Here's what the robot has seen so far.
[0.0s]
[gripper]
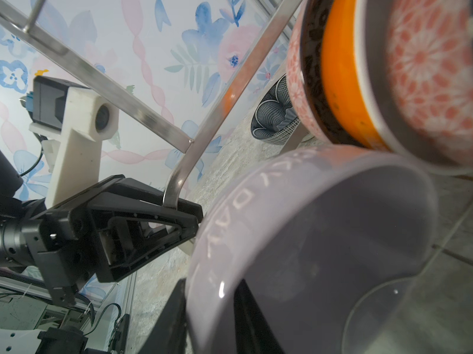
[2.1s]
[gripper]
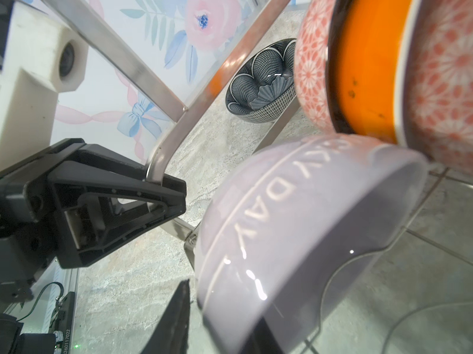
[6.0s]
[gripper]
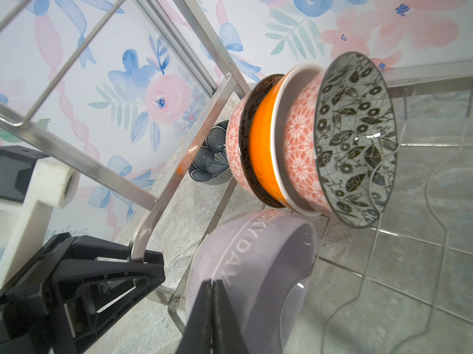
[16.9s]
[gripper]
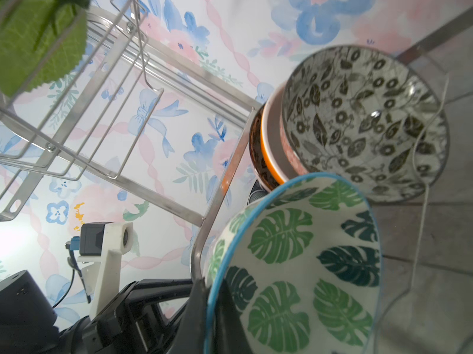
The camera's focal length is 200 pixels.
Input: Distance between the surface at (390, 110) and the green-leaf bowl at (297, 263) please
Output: 13.7 cm
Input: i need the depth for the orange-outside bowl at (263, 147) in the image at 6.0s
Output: 15.1 cm
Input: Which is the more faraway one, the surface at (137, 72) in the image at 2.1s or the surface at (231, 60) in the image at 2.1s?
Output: the surface at (231, 60) in the image at 2.1s
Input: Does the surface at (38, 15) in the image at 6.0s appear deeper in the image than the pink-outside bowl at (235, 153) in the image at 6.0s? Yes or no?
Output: yes
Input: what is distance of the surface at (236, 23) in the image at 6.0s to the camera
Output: 39.5 cm
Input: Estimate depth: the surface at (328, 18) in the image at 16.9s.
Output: 30.1 cm
